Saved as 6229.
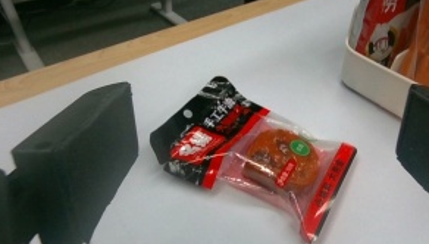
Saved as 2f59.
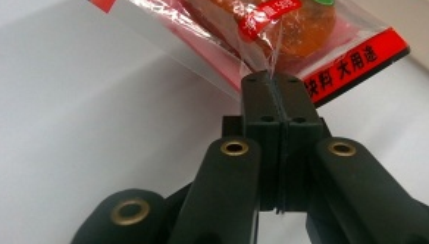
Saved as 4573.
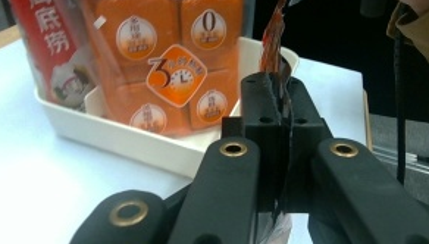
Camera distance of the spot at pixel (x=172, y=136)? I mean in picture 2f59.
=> approx. 18.3 centimetres
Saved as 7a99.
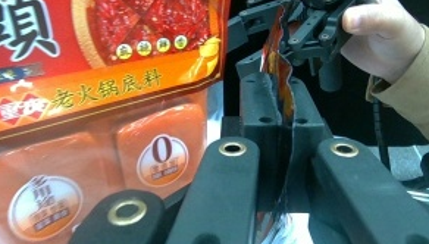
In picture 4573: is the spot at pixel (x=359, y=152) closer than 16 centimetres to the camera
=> yes
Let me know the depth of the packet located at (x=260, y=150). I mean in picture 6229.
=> approx. 26.0 centimetres
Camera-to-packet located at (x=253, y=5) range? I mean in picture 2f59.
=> approx. 13.8 centimetres
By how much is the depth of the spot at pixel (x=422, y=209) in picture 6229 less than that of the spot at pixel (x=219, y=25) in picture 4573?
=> 6.3 centimetres
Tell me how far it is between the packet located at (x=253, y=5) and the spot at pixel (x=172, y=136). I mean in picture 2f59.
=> approx. 8.4 centimetres
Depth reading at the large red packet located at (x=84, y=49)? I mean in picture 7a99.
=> approx. 17.2 centimetres
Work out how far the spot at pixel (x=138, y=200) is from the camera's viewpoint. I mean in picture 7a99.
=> approx. 6.6 centimetres
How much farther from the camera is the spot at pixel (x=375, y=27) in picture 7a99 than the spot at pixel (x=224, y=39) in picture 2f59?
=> 10.1 centimetres
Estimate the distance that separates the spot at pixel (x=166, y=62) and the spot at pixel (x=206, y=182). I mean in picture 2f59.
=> approx. 15.3 centimetres
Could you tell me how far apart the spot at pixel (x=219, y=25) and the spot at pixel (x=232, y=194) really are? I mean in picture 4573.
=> approx. 26.2 centimetres
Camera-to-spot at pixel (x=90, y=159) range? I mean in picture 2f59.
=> approx. 17.2 centimetres
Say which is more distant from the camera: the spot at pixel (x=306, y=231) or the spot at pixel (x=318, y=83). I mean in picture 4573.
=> the spot at pixel (x=318, y=83)
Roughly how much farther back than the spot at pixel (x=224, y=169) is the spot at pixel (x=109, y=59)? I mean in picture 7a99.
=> approx. 10.8 centimetres
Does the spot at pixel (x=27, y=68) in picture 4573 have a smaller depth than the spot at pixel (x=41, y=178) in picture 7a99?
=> no
